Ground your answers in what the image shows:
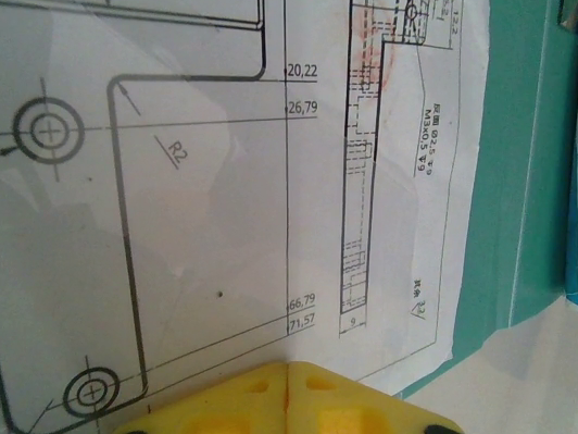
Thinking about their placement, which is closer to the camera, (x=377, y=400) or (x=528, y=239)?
(x=377, y=400)

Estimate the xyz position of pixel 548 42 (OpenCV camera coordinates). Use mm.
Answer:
(88, -59, 146)

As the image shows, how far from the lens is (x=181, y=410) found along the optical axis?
0.070 metres

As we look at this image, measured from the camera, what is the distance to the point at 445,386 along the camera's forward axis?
5.85 inches

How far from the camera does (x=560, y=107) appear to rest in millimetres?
163

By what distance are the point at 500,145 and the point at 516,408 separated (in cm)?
13.4

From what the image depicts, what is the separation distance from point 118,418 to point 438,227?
96 mm

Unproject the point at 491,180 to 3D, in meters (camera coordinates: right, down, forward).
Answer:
(0.066, -0.012, 0.141)

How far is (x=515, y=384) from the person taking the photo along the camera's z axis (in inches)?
7.56

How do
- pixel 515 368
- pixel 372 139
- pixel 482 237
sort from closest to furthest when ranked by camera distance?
pixel 372 139 → pixel 482 237 → pixel 515 368

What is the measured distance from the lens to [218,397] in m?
0.074

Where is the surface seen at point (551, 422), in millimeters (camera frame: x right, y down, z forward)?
(150, 117, 243)

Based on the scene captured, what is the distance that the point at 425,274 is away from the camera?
12.6cm

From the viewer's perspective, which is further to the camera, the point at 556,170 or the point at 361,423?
the point at 556,170

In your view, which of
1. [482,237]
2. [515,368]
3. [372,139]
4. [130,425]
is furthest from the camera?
[515,368]

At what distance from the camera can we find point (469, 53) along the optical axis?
0.388ft

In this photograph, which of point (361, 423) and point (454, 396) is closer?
point (361, 423)

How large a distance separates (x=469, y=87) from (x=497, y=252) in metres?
0.063

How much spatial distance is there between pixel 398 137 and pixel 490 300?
0.087 metres

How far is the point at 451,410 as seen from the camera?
155mm

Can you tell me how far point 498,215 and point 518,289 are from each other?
4.4 cm

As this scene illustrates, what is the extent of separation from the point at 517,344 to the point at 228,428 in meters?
0.159

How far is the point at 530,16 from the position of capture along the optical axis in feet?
0.445
